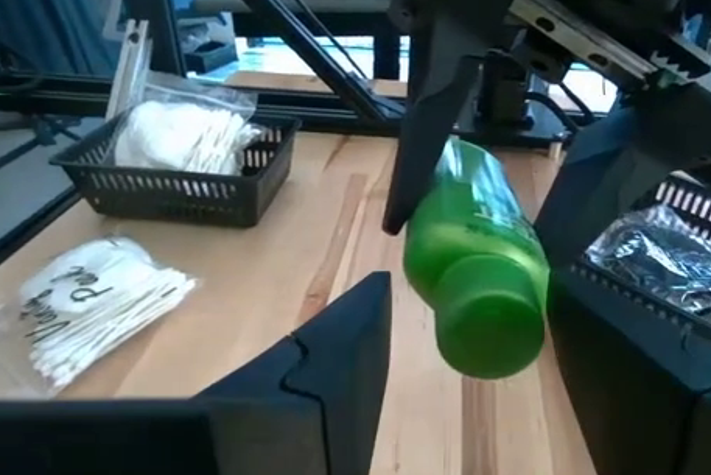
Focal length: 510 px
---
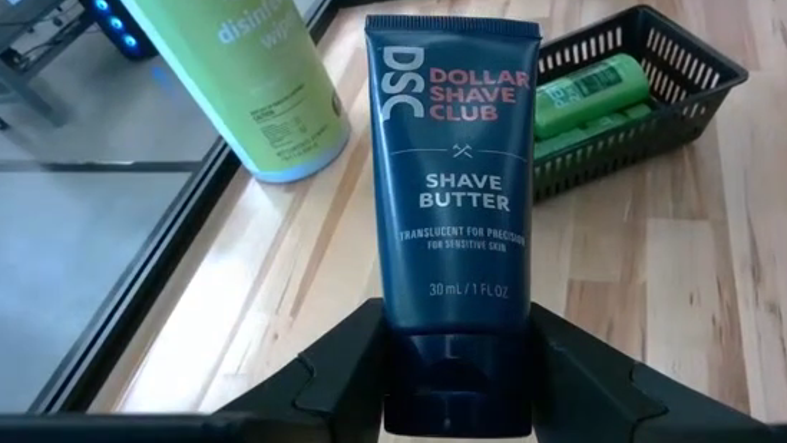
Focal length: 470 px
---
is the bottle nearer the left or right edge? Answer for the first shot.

right

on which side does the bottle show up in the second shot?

left

